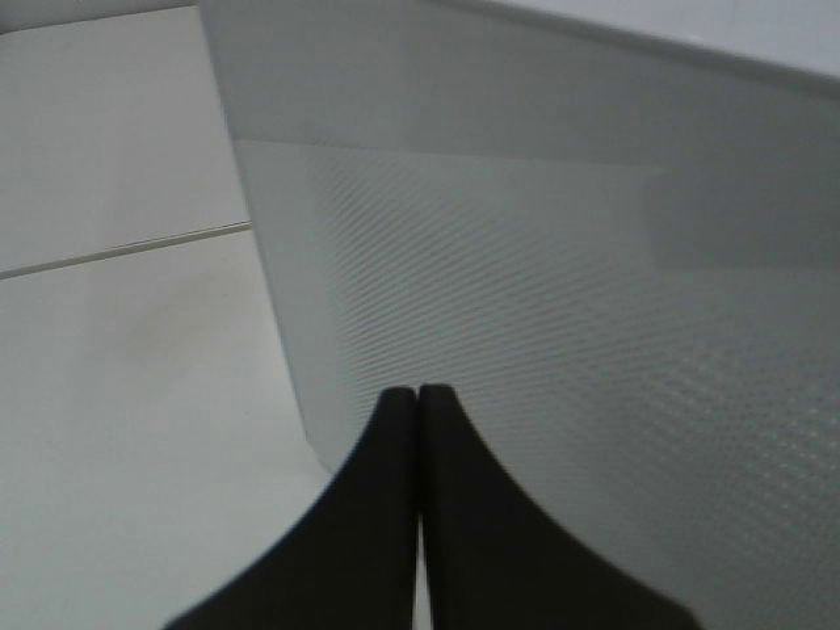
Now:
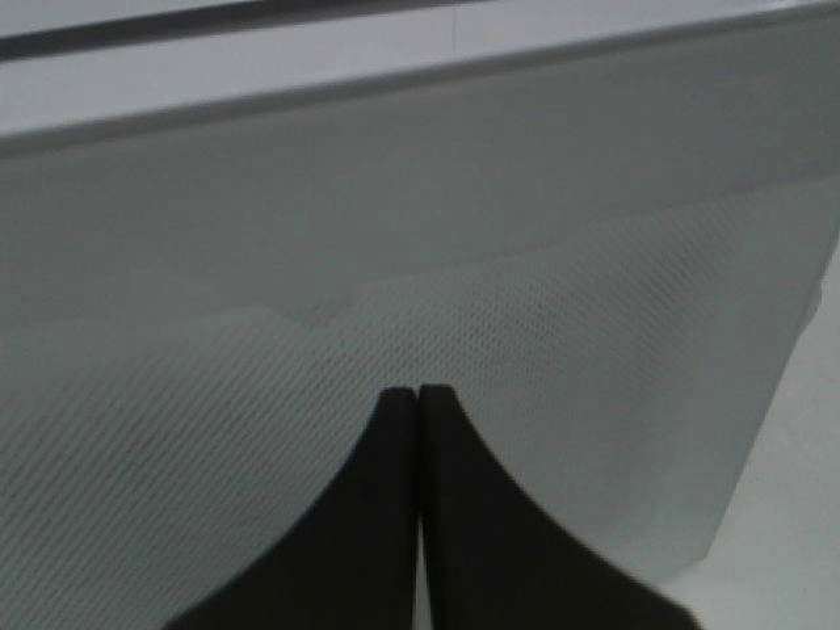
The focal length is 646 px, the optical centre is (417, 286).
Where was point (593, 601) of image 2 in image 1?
on the gripper
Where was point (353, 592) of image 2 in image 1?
on the gripper
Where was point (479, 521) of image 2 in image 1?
on the gripper
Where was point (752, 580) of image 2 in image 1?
out of view
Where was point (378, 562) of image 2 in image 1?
on the gripper
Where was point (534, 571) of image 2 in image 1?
on the gripper
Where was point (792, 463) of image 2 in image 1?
out of view
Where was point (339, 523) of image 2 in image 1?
on the gripper
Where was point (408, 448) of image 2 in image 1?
on the gripper
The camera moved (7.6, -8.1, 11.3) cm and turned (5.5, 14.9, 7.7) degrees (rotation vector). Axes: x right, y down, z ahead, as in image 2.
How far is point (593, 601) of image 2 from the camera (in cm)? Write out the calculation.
Match in image 1: it moves with the camera, so can't triangulate
Estimated depth ≈ 5.9 cm
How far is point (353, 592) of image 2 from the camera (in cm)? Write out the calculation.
Match in image 1: it moves with the camera, so can't triangulate
Estimated depth ≈ 6.2 cm
